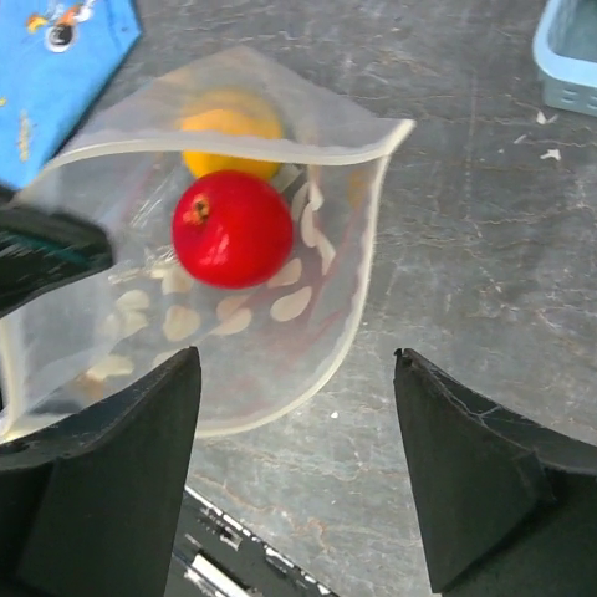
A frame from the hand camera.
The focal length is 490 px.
Would the red fruit at (231, 220) survive a crop that discards everything to the right of the gripper? Return JSON.
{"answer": "yes"}
A card covers exactly one half of the image, right or left. Which half must it be if the part of the light-blue basket at (580, 34) is hidden? Return JSON.
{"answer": "right"}
